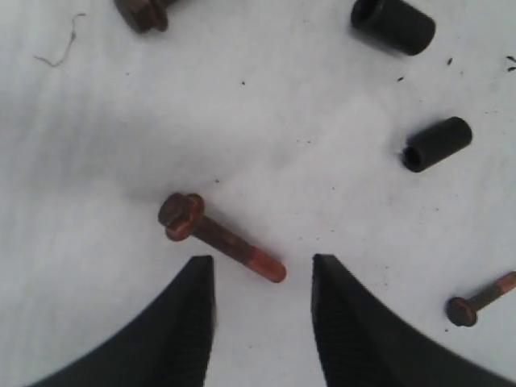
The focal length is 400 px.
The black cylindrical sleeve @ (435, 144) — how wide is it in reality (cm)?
1.9

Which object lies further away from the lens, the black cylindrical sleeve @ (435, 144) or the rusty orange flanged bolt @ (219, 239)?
black cylindrical sleeve

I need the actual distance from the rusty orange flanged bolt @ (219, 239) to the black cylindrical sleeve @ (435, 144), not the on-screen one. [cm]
11.8

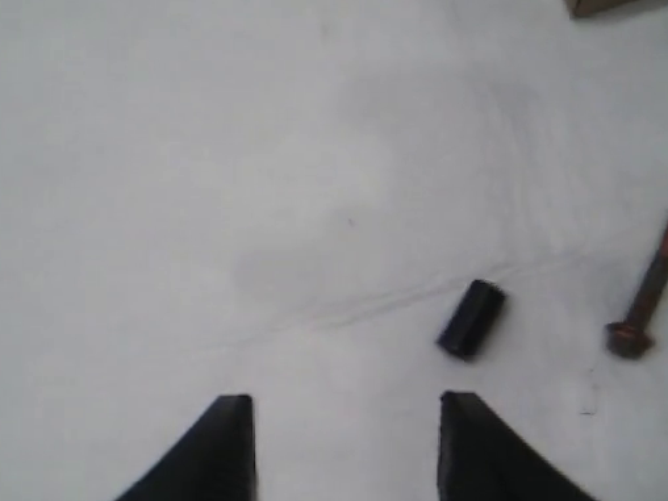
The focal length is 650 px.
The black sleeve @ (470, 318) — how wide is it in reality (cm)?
1.7

